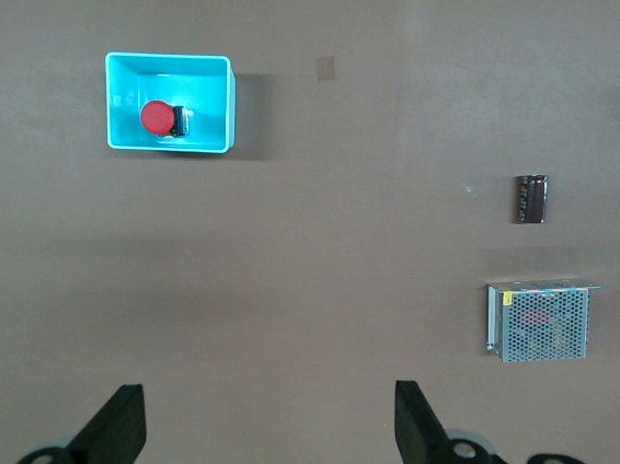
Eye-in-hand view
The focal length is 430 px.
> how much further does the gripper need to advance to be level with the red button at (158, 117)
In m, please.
Around 0.338 m forward.
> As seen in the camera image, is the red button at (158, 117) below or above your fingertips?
In the camera image, the red button at (158, 117) is above the fingertips.
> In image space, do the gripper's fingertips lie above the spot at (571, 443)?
Yes.
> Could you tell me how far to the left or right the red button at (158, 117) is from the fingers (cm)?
I'd say 15.2 cm to the left.
